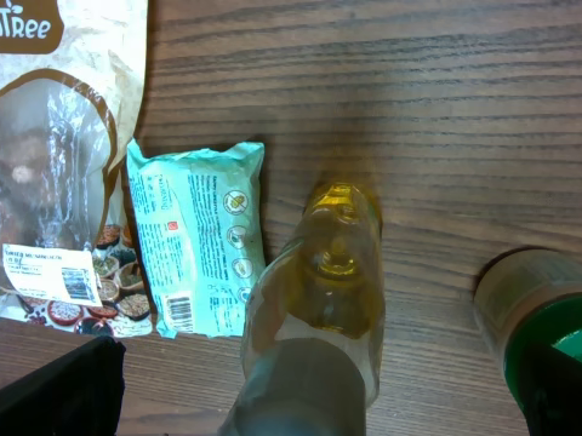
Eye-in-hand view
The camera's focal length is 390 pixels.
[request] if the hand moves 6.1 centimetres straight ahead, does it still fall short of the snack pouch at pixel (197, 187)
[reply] yes
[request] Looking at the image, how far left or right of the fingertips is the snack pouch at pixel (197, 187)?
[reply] 7.1 centimetres left or so.
